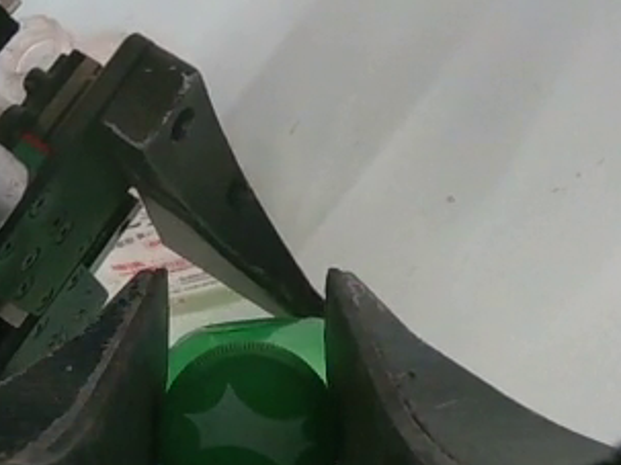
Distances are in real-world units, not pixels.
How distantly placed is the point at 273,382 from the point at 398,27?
415 millimetres

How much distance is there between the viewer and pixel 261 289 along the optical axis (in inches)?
8.31

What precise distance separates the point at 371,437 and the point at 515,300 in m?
0.35

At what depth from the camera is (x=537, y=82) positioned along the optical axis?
1.569 feet

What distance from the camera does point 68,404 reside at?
0.09 meters

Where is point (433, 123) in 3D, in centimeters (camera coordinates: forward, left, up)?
(47.9, -7.2, 6.5)

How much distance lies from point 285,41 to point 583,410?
0.921ft

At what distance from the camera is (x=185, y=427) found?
12.4 cm

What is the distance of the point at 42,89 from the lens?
6.45 inches

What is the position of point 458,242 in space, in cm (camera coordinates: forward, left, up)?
(45.1, -8.1, -0.5)

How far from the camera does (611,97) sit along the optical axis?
467mm

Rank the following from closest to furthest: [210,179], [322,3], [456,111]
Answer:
1. [210,179]
2. [456,111]
3. [322,3]

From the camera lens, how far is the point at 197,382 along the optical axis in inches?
4.97

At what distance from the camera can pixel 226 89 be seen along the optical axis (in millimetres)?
511

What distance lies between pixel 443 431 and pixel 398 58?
0.44 metres

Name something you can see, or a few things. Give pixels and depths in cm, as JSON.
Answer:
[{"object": "cap", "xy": [249, 439], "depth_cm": 12.3}]

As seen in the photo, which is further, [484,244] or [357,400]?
[484,244]

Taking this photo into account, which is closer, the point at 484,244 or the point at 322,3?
the point at 484,244
